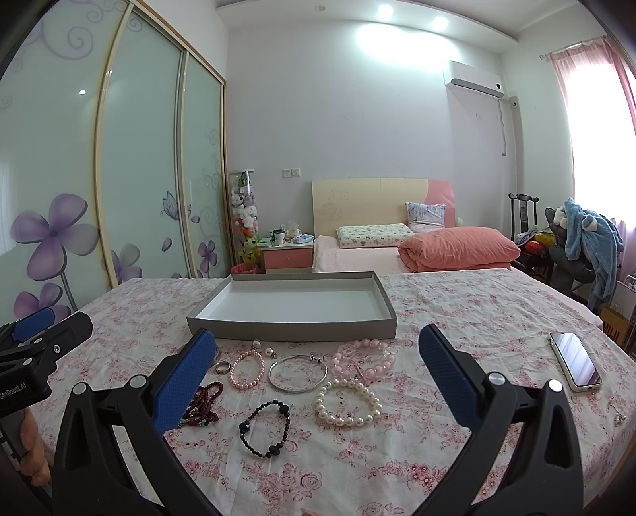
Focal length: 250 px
[request] Using depth, how far is the spot at (268, 54) from the spot at (308, 393) in meters? Leave out the unit.
[reply] 3.00
[request] Guess how far the spot at (374, 178) is from the lens. Give it in meters. Leave out the unit.
[reply] 2.29
[request] Distance from the spot at (301, 260) to the spot at (383, 403) in meters? Leave out the unit.
[reply] 1.98
[request] Distance from the spot at (374, 178) to the spot at (448, 206) in meters? Leave out the unit.
[reply] 0.84
